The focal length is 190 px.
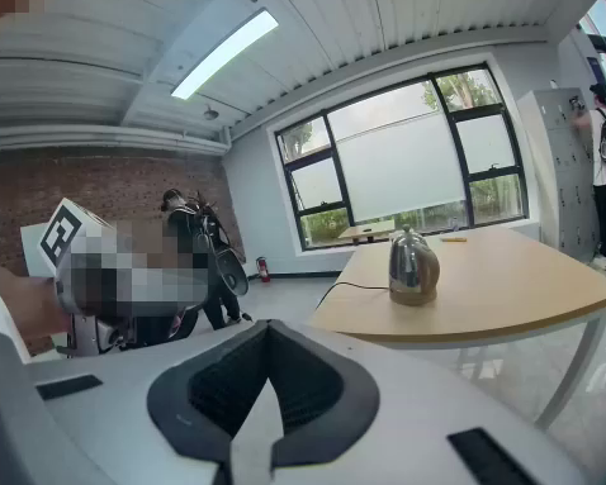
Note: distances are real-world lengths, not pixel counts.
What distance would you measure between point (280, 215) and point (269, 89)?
77.18 inches

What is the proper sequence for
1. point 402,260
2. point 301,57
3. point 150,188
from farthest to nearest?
point 150,188 → point 301,57 → point 402,260

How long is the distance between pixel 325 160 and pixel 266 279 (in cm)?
223.7

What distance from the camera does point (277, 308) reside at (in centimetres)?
244.4

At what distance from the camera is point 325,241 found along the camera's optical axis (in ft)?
10.711

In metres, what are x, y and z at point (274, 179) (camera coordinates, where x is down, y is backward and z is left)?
(-1.042, -3.006, 0.451)

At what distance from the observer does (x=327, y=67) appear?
1993mm

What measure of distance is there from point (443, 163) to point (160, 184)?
3.950 metres

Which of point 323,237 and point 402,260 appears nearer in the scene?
point 402,260

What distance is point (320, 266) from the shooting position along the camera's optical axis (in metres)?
3.150

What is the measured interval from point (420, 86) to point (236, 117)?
9.376 feet

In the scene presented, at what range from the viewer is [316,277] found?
3228 millimetres

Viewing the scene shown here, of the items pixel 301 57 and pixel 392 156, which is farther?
pixel 392 156

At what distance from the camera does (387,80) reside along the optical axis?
206.4cm

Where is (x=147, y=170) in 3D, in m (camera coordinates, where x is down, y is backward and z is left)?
(-0.982, -1.974, 2.099)

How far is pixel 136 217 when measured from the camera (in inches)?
72.36

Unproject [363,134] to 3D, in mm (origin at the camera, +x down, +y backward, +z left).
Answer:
(-1566, -2586, -937)

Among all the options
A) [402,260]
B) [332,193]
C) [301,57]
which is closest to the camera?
[402,260]

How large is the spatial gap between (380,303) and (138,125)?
3348 mm

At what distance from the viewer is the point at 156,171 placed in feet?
6.842

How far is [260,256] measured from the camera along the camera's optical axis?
137.25 inches

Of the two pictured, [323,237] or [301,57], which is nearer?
[301,57]

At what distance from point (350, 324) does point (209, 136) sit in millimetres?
3594
